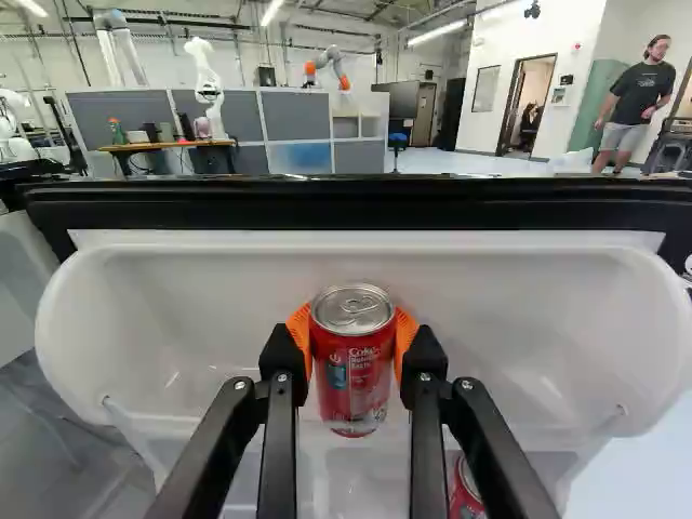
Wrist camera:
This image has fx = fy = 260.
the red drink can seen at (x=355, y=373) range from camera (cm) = 15.7
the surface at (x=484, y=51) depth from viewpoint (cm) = 657.5
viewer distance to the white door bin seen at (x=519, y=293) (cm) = 18.9
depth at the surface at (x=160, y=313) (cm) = 20.7
